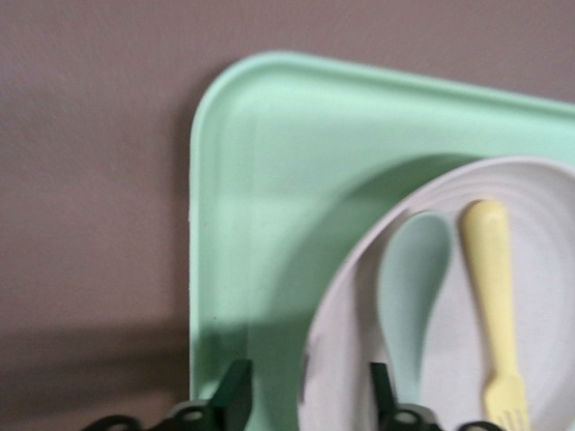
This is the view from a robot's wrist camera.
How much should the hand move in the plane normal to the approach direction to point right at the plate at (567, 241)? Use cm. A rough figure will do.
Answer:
right: 14 centimetres, up: 6 centimetres
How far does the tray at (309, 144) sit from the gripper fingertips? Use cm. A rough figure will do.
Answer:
10 centimetres
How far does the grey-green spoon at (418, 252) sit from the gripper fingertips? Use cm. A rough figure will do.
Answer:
8 centimetres
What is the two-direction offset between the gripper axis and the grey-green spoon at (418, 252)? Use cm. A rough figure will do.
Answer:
right: 5 centimetres, up: 6 centimetres
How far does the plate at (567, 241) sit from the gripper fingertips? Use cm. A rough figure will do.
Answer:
16 centimetres
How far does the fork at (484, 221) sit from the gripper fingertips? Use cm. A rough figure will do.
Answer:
11 centimetres
